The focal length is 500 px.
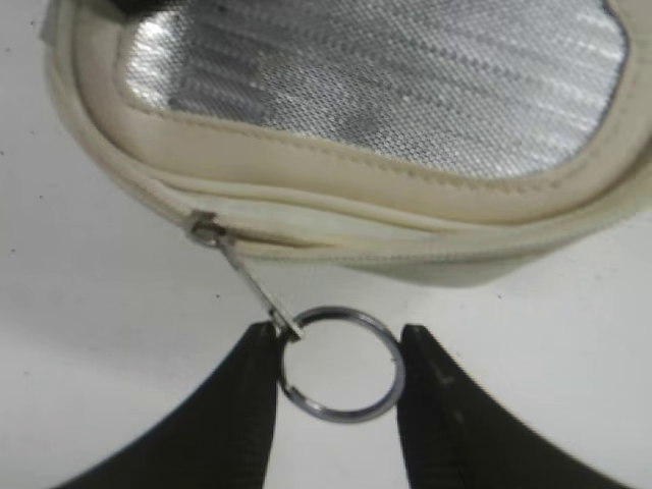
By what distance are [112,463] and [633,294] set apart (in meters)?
0.230

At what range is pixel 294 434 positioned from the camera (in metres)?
0.240

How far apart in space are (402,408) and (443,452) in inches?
1.21

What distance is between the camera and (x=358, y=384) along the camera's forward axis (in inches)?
9.35

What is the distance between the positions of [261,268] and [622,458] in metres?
0.185

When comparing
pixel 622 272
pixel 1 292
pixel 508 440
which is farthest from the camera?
pixel 1 292

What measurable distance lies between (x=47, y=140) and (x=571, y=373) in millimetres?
278

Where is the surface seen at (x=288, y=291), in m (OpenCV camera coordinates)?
(-0.018, 0.031, 0.242)

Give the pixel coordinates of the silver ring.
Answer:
(342,365)

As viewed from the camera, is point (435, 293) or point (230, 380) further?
point (435, 293)

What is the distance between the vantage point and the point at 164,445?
0.071m

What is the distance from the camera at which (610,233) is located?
0.228 metres

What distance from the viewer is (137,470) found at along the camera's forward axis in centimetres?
6.4

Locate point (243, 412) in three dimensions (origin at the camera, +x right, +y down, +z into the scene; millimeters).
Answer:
(-13, 30, 82)

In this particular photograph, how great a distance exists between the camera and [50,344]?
10.00 inches

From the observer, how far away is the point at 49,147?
25.8 cm

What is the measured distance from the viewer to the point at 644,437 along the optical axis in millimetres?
224

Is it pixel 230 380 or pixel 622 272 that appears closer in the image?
pixel 230 380
